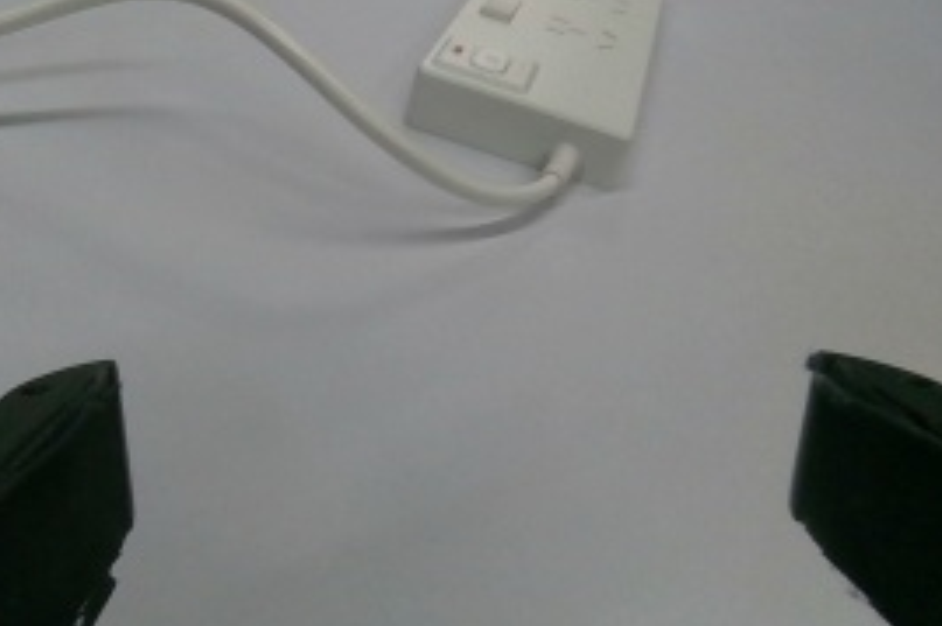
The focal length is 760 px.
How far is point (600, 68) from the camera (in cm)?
31.5
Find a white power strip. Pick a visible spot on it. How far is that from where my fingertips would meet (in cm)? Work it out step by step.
Where the fingertips would meet: at (447, 396), depth: about 11.4 cm
White power strip: at (527, 82), depth: about 29.3 cm
Ahead = object depth - fingertip depth = 29.3 - 11.4 = 17.9 cm
Right of the fingertips: about 4.6 cm
Down from the fingertips: about -11.0 cm
Distance = sqrt(ahead^2 + right^2 + down^2) = sqrt(17.9^2 + 4.6^2 + (-11.0)^2) = 21.5 cm
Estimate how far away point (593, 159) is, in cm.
28.9
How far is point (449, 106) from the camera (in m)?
0.294
